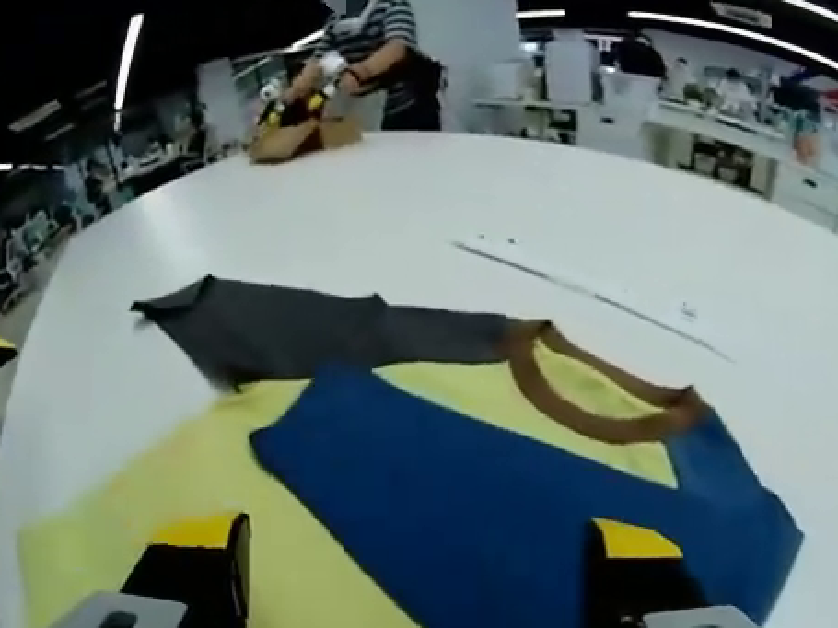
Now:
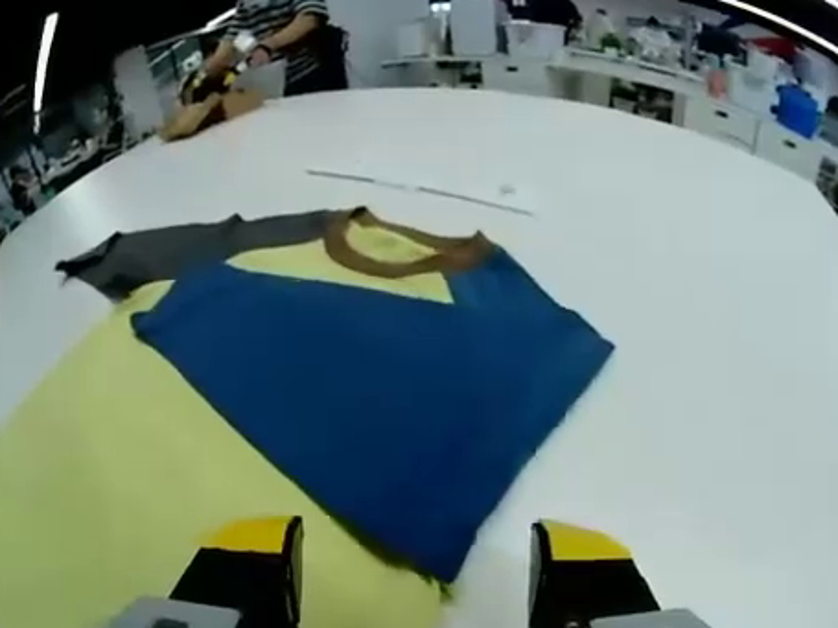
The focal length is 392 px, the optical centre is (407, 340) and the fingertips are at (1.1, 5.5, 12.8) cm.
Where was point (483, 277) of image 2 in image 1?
[697, 449]
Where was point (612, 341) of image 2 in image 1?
[802, 529]
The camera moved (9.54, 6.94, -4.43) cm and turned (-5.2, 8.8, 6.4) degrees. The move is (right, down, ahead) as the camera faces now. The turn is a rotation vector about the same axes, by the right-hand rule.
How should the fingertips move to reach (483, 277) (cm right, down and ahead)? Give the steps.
Match in image 1: (697, 449)
Lens distortion: too large to triangulate
Estimated depth ≈ 24.6 cm
Right of the camera ≈ 4.9 cm
Down from the camera ≈ -4.1 cm
From the fingertips = (right, down, depth) − fingertips = (4.9, -4.1, 24.6) − (1.1, 5.5, 12.8) = (3.8, -9.6, 11.8) cm
Would closing now pinch that exact spot? no
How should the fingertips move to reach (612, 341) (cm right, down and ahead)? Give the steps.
Match in image 1: (802, 529)
Lens distortion: too large to triangulate
Estimated depth ≈ 20.1 cm
Right of the camera ≈ 11.6 cm
Down from the camera ≈ 0.0 cm
From the fingertips = (right, down, depth) − fingertips = (11.6, 0.0, 20.1) − (1.1, 5.5, 12.8) = (10.5, -5.5, 7.3) cm
Would closing now pinch that exact spot? no
